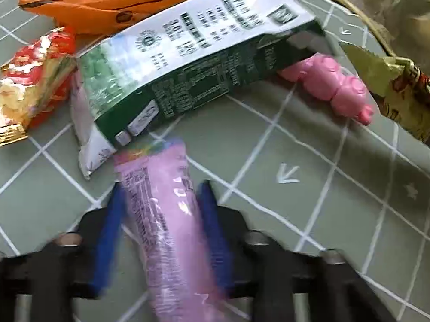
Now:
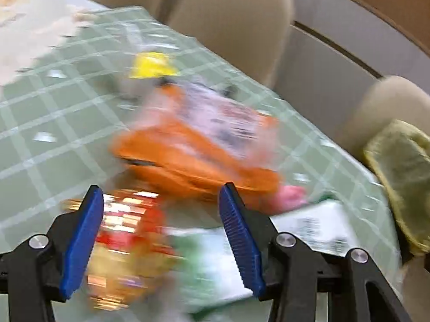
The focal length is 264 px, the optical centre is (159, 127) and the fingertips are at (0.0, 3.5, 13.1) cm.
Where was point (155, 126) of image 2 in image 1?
out of view
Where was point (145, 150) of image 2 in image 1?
out of view
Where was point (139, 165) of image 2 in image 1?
[40, 5]
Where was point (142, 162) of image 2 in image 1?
[42, 2]
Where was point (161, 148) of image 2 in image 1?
out of view
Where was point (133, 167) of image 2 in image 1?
[35, 8]
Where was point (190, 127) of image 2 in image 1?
out of view
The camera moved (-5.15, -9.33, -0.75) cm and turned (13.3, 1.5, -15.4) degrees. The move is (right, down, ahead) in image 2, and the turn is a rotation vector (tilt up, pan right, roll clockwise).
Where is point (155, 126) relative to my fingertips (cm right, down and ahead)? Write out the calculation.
Match in image 1: out of view, so can't triangulate
Depth by eye ≈ 19.7 cm
Right of the camera = (x − centre x) × depth ÷ focal length = (155 − 159) × 19.7 ÷ 264 = -0.3 cm
Down from the camera = (y − centre y) × depth ÷ focal length = (126 − 127) × 19.7 ÷ 264 = -0.1 cm
From the fingertips = (right, down, depth) − fingertips = (-0.3, -0.1, 19.7) − (0.0, 3.5, 13.1) = (-0.3, -3.6, 6.6) cm
Would closing now pinch that exact spot? no
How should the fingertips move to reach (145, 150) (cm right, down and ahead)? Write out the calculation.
Match in image 1: out of view, so can't triangulate
Depth by eye ≈ 18.6 cm
Right of the camera = (x − centre x) × depth ÷ focal length = (145 − 159) × 18.6 ÷ 264 = -1.0 cm
Down from the camera = (y − centre y) × depth ÷ focal length = (150 − 127) × 18.6 ÷ 264 = 1.6 cm
From the fingertips = (right, down, depth) − fingertips = (-1.0, 1.6, 18.6) − (0.0, 3.5, 13.1) = (-1.0, -1.9, 5.5) cm
Would closing now pinch that exact spot? no
